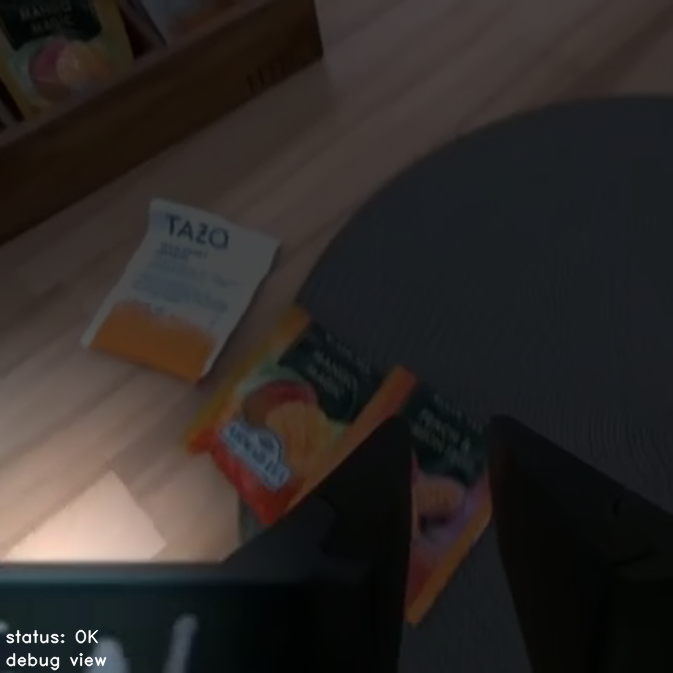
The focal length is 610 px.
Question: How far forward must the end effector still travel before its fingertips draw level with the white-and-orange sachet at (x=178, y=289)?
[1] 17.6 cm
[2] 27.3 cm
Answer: 1

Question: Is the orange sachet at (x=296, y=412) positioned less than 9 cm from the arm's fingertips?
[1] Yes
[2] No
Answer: 2

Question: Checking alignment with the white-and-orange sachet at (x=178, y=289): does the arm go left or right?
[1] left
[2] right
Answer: 1

